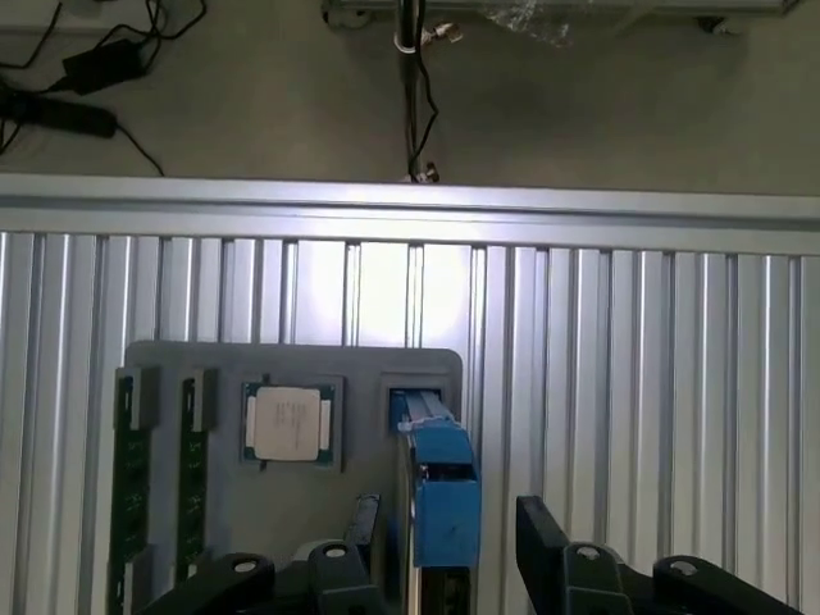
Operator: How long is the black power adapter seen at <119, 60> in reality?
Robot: 193 millimeters
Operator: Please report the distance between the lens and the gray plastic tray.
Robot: 301 millimeters
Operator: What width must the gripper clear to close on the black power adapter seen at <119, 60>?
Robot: 85 millimeters
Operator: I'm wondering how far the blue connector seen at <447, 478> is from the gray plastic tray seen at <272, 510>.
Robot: 188 millimeters
